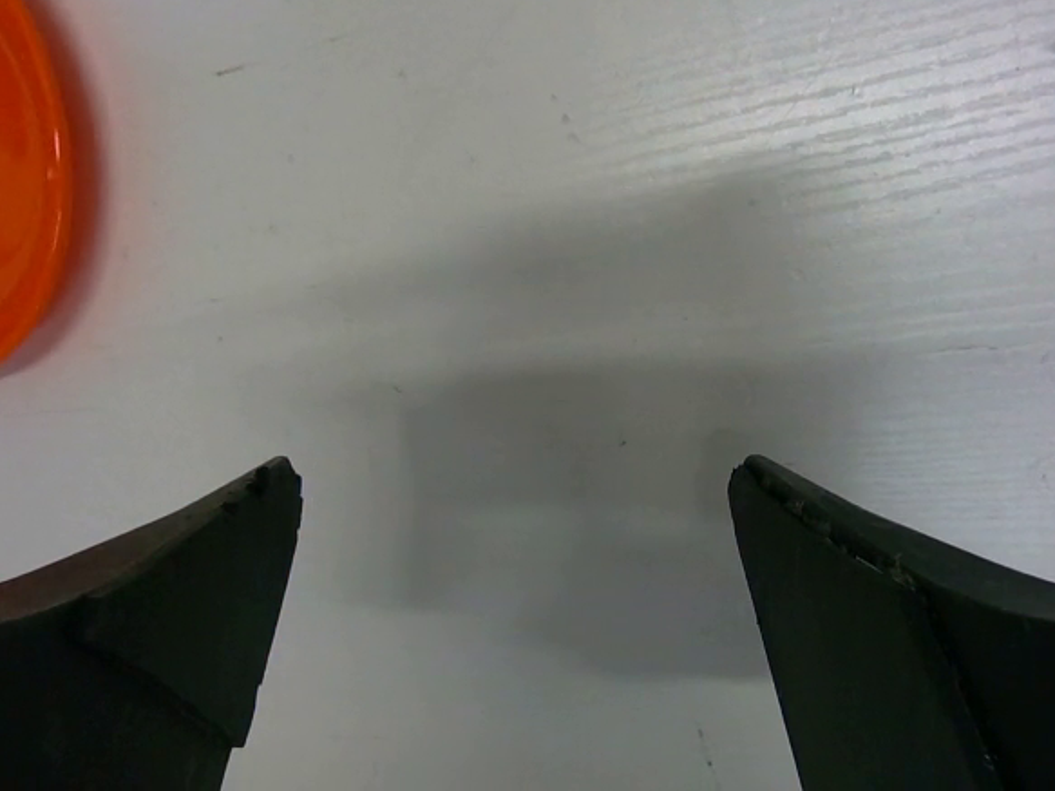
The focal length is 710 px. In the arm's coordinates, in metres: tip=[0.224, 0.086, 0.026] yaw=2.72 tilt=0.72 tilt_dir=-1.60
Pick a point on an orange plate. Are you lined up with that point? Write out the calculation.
Orange plate: at (0, 131)
Going straight down, the gripper lands at: (556, 423)
Offset right in the image ≈ -0.168 m
Offset up in the image ≈ 0.078 m
Image right, in the arm's axes = (cos(yaw), sin(yaw)) = (cos(2.72), sin(2.72)) = (-0.912, 0.409)
Image up, in the arm's axes = (-sin(yaw), cos(yaw)) = (-0.409, -0.912)
Move = offset right × image right + offset up × image up = -0.168 × (-0.912, 0.409) + 0.078 × (-0.409, -0.912) = (0.121, -0.140) m
Target = tip + move = (0.224, 0.086) + (0.121, -0.140) = (0.345, -0.054) m
Distance to move = √(0.121² + (-0.140)²) = 0.185 m
Lined up (within 0.02 m)? 0.185 ≥ 0.02, so no
